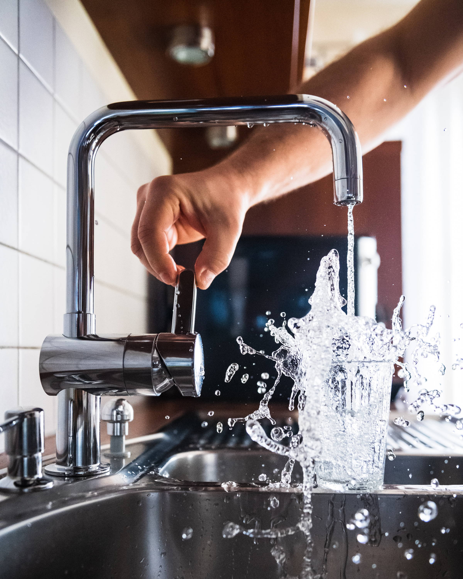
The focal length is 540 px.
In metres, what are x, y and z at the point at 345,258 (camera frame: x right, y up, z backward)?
(0.21, 0.06, -1.01)

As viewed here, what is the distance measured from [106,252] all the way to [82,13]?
394 millimetres

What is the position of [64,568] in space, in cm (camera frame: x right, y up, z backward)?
(-14, -23, -44)

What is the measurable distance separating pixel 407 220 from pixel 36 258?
721 mm

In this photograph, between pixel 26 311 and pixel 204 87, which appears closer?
pixel 26 311

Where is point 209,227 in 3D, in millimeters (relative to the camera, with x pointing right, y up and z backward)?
(-30, 85, -733)

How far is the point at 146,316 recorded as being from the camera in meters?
0.97

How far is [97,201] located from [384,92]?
0.56m

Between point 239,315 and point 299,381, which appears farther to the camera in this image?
point 239,315

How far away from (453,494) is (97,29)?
0.89 metres

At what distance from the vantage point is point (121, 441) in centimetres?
65

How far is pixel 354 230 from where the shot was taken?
106cm

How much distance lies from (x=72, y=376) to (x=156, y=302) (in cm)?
47

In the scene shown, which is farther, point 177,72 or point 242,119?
point 177,72

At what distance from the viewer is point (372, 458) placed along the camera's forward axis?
1.81ft

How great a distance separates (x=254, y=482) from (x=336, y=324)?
0.28 meters

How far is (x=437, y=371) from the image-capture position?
1.21m

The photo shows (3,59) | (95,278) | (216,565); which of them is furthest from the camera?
(95,278)

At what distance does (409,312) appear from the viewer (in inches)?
43.6

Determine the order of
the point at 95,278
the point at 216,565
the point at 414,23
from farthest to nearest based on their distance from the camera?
the point at 414,23 > the point at 95,278 > the point at 216,565

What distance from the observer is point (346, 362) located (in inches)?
22.2

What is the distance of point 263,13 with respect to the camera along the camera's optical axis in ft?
3.10

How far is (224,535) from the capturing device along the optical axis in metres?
0.53
